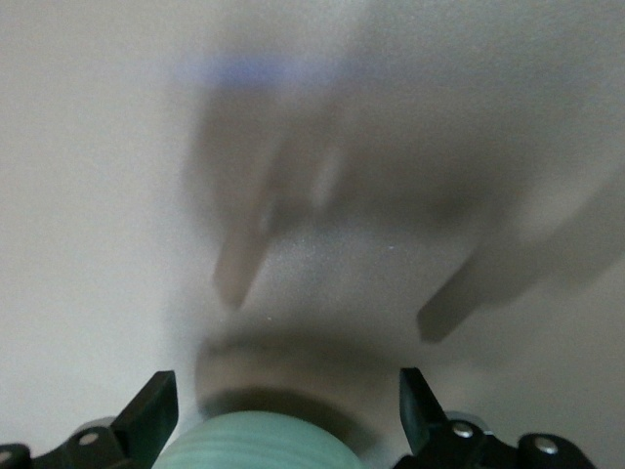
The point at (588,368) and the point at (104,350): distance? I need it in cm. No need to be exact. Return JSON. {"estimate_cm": 23}
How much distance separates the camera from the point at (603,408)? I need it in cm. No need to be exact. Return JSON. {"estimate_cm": 16}
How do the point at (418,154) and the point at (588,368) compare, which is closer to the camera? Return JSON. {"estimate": "point at (418,154)"}
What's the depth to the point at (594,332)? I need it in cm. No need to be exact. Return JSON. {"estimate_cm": 15}
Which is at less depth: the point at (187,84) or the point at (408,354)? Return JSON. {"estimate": "point at (187,84)"}
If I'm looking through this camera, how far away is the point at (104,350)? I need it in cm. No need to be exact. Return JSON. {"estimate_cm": 20}
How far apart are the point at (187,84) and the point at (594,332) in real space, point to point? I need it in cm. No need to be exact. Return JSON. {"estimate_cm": 18}
